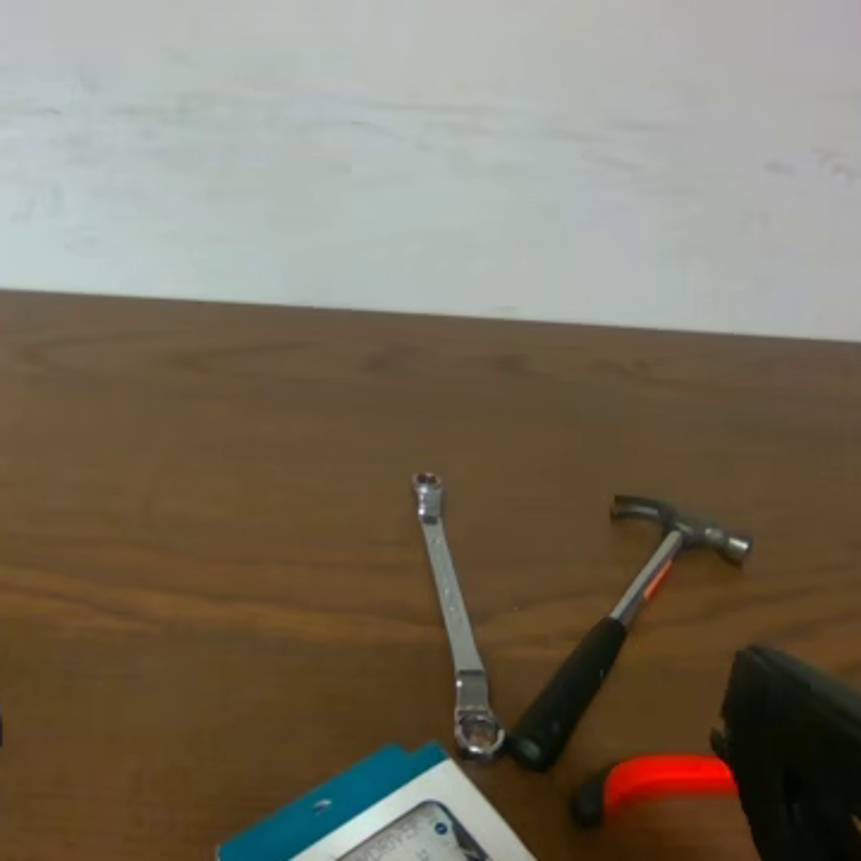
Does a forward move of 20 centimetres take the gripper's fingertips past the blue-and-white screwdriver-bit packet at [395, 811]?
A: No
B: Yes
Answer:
B
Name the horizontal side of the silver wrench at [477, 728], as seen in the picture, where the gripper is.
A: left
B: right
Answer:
A
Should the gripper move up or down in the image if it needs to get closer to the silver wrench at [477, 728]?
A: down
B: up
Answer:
A
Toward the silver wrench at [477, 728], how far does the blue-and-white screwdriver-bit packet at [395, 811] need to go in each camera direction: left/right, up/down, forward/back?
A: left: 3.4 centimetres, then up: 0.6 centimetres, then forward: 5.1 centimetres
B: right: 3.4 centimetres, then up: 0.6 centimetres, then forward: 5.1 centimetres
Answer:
B
